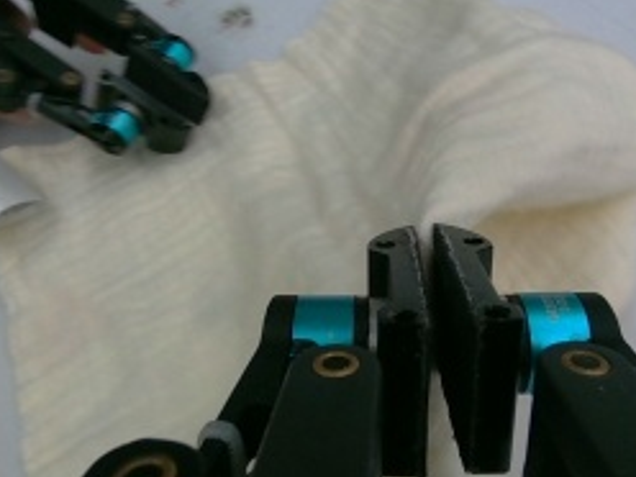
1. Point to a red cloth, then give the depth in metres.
not in the image
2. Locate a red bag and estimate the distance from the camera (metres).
can't see any red bag
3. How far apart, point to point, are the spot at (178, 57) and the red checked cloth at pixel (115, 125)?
red checked cloth not visible
